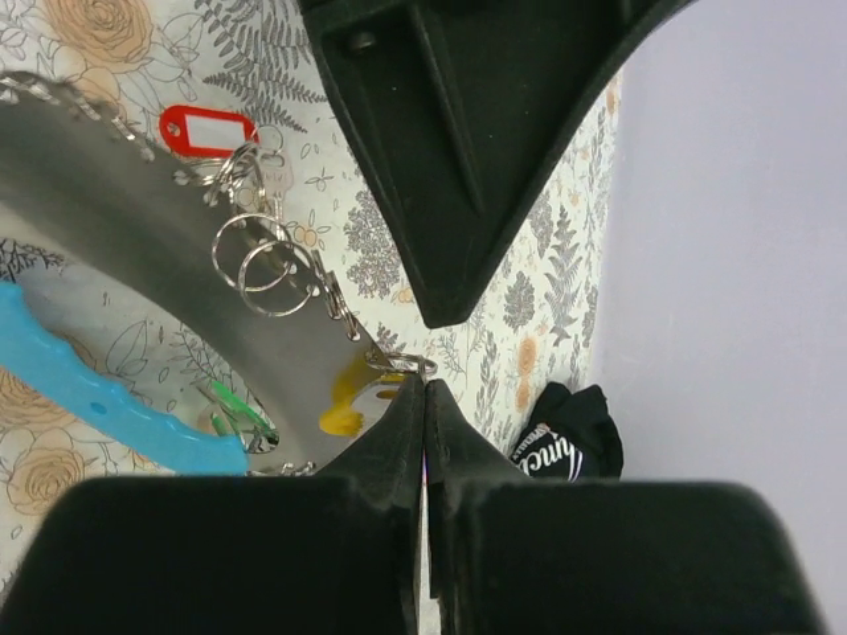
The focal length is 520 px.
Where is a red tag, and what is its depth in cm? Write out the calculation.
Position in the image: (208, 128)
Endpoints: (160, 130), (257, 135)
Span in the image = sqrt((257 - 160)^2 + (135 - 130)^2) = 97 px
Real span ≈ 4.6 cm
Distance from the camera = focal length * real span / span in the image = 520 * 4.6 / 97 = 24.7 cm
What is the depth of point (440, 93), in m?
0.110
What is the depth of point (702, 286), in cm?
61.7
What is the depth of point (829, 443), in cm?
53.4
